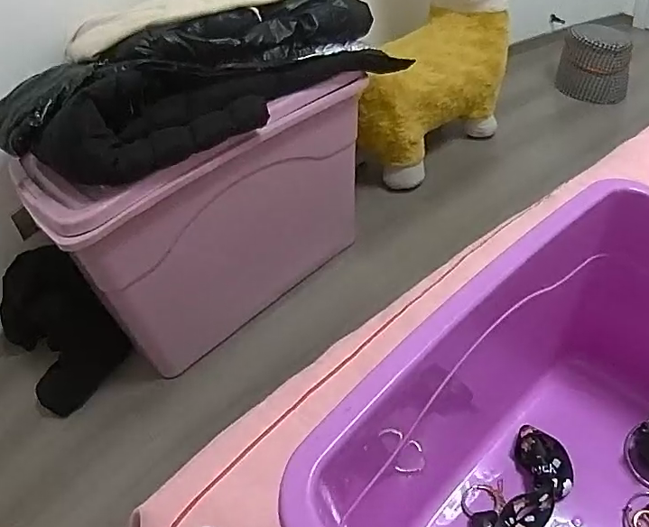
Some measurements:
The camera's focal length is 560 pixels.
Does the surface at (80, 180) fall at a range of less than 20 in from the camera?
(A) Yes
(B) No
(B)
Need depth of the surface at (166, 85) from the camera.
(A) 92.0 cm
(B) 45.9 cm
(A)
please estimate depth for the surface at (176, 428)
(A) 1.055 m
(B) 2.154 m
(A)
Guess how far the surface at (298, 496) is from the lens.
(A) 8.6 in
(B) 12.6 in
(A)
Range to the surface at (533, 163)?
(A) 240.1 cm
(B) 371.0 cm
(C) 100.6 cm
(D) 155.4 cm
(D)
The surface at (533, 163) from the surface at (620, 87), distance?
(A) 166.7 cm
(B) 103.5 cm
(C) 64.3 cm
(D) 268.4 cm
(C)
